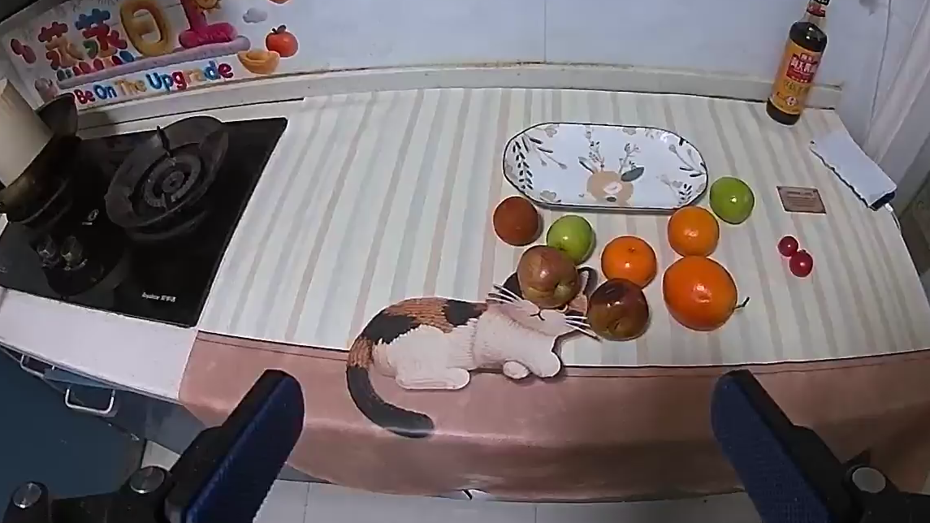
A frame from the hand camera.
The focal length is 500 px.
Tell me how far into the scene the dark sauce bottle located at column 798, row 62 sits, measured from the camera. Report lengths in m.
0.624 meters
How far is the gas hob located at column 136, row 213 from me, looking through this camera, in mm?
622 millimeters
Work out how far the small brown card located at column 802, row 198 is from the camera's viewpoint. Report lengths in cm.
61.7 centimeters
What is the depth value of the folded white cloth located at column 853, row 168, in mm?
629 millimeters
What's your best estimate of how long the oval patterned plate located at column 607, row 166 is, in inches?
10.9 inches
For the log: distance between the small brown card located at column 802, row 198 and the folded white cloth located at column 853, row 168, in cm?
12.7 centimeters
